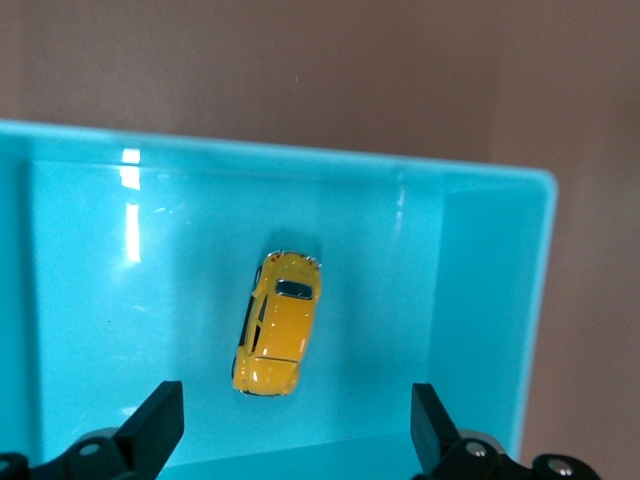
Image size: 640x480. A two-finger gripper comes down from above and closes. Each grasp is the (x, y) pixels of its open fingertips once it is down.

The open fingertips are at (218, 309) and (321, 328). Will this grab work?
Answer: Yes

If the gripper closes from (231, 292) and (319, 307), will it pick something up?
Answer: Yes

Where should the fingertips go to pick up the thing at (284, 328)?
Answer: [[227, 309], [314, 323]]

